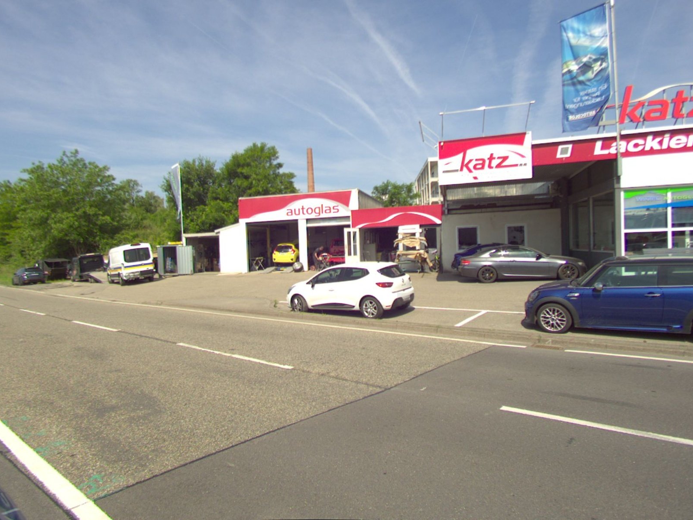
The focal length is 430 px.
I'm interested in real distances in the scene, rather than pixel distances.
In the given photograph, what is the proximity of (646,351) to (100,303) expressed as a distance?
21614mm

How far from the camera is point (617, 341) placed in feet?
26.9

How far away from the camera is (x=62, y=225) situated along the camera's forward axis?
40.5 meters

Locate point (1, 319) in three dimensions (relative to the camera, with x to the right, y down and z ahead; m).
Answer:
(-11.72, 1.97, 13.93)

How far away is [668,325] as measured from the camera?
784cm

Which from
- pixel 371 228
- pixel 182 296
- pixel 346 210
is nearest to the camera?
pixel 182 296

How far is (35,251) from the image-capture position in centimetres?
3982

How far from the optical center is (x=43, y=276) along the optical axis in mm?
37656

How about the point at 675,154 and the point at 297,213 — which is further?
the point at 297,213

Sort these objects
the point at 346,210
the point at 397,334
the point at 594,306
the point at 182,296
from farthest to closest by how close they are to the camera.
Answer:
the point at 346,210
the point at 182,296
the point at 397,334
the point at 594,306

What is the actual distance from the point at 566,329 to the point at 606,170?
9099mm

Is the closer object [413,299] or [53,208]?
[413,299]

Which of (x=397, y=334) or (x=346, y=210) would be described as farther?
(x=346, y=210)

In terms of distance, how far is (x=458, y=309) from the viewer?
1255cm

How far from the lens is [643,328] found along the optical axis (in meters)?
8.09

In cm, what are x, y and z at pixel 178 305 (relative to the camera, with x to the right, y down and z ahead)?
(-674, 178, 1689)

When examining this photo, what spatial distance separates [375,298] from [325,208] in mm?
16059

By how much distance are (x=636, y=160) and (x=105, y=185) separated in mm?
45922

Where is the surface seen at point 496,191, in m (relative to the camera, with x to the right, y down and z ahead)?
(7.64, -3.40, 22.74)

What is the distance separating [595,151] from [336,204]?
14.8 metres

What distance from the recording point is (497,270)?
55.1 feet

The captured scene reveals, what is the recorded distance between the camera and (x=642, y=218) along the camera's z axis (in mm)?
14332

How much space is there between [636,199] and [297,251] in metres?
17.7
